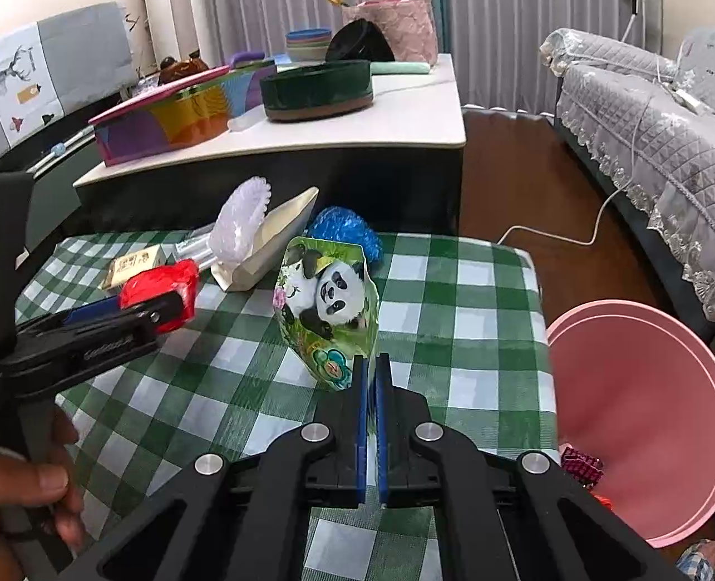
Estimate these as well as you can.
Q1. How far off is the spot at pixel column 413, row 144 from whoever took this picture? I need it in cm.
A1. 27.2 cm

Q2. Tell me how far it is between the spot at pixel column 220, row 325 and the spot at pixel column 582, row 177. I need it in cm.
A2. 133.3 cm

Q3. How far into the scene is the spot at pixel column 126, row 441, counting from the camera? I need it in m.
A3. 0.196 m

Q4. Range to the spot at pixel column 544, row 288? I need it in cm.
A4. 67.2 cm

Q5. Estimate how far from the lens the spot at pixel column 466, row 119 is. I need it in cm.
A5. 166.5 cm

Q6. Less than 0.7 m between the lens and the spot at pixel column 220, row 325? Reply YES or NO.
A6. YES

